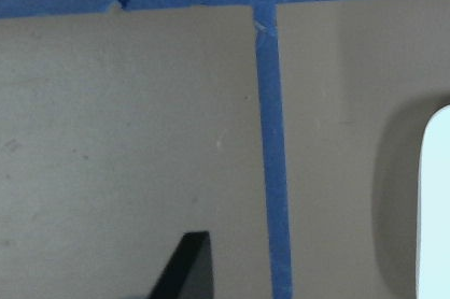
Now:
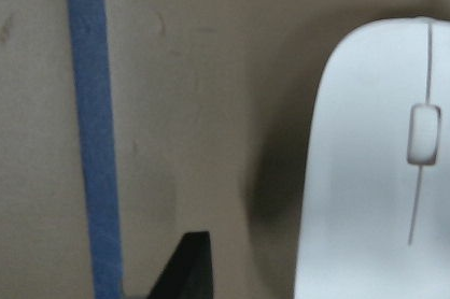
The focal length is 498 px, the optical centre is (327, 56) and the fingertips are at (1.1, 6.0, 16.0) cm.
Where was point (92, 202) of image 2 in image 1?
[273, 244]
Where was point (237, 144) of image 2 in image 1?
[365, 193]
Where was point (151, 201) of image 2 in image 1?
[311, 239]
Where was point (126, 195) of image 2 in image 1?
[295, 236]
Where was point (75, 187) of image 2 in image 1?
[262, 235]
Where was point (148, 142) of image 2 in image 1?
[309, 198]
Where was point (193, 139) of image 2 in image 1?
[337, 193]
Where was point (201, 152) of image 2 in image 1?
[343, 201]
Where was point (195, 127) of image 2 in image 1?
[338, 185]
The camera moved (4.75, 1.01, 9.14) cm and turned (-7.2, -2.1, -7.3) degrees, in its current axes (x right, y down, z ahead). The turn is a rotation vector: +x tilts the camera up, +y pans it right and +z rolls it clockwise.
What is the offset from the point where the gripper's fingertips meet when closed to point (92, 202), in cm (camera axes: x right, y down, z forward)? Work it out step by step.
Same point in image 1: (273, 244)
Lens distortion: small
Without the rotation = (273, 244) rotated by (7.2, 2.1, 7.3) degrees = (274, 168)
Shift in x = 274 - 92 = 182 px
Pixels from centre = 274 - 327 = -53 px
Depth = (focal length * move right - pixels from centre * move ahead) / shift = (498 * 4.75 - (-53) * 9.14) / 182 = (2365.5 - (-484.42)) / 182 = 2849.92 / 182 = 15.7 cm
Right of the camera = (x - centre x) * depth / focal length = (92 - 327) * 15.7 / 498 = -7.4 cm
Down from the camera = (y - centre y) * depth / focal length = (202 - 56) * 15.7 / 498 = 4.6 cm
From the fingertips = (right, down, depth) - fingertips = (-7.4, 4.6, 15.7) - (1.1, 6.0, 16.0) = (-8.5, -1.4, -0.3) cm
Would the fingertips close on that exact spot? no
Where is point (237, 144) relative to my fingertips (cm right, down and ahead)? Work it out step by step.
Same point in image 1: (365, 193)
Lens distortion: small
Without the rotation = (365, 193) rotated by (7.2, 2.1, 7.3) degrees = (369, 133)
Shift in x = 369 - 237 = 132 px
Pixels from centre = 369 - 327 = 42 px
Depth = (focal length * move right - pixels from centre * move ahead) / shift = (498 * 4.75 - 42 * 9.14) / 132 = (2365.5 - 383.88) / 132 = 1981.62 / 132 = 15.0 cm
Right of the camera = (x - centre x) * depth / focal length = (237 - 327) * 15.0 / 498 = -2.7 cm
Down from the camera = (y - centre y) * depth / focal length = (144 - 56) * 15.0 / 498 = 2.7 cm
From the fingertips = (right, down, depth) - fingertips = (-2.7, 2.7, 15.0) - (1.1, 6.0, 16.0) = (-3.8, -3.3, -1.0) cm
Would the fingertips close on that exact spot? no
